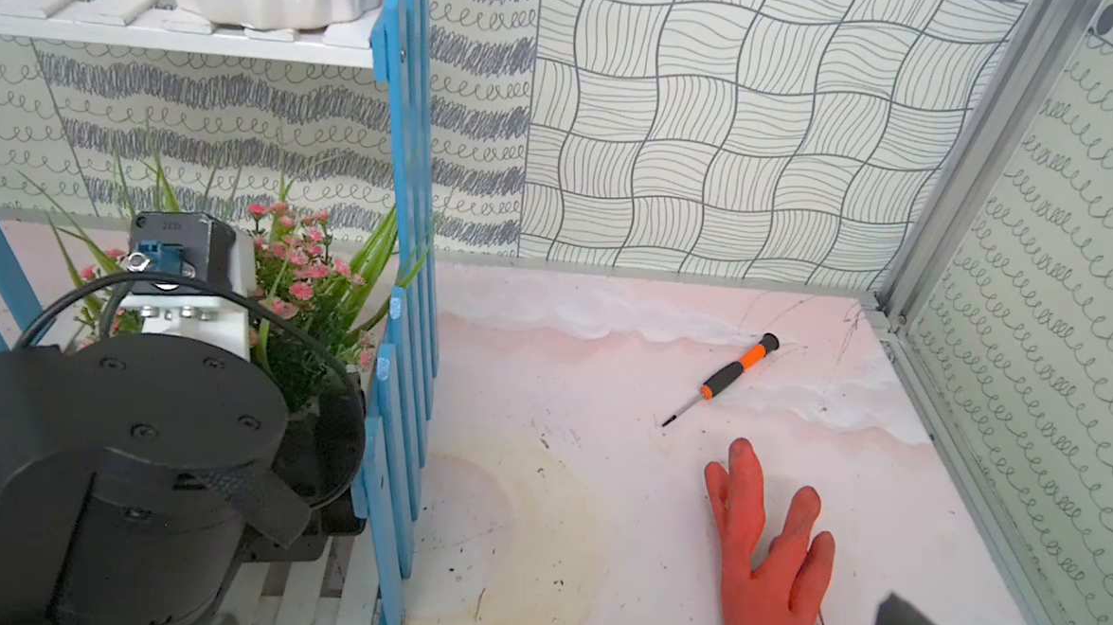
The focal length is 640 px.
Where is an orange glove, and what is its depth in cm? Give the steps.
Location: (769, 598)
Endpoints: (724, 618), (820, 606)
Apparent size = √((820 − 724)² + (618 − 606)²) = 97 px
Real size ≈ 5.5 cm
Distance = focal length × real size / apparent size = 640 × 5.5 / 97 = 36.3 cm
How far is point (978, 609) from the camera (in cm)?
40.9
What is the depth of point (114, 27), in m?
0.26
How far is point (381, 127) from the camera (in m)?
0.56
